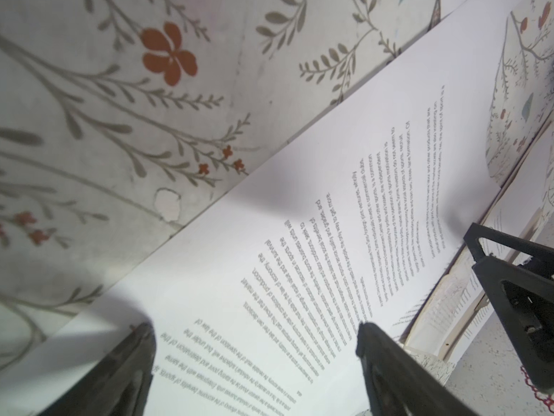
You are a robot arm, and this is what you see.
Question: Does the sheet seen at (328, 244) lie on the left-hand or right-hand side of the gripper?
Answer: right

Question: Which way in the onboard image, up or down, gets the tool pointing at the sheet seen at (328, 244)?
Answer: up

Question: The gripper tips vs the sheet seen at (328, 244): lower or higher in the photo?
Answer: lower

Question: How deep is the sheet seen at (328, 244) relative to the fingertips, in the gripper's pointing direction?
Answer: 43 mm

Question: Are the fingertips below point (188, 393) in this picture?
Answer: no

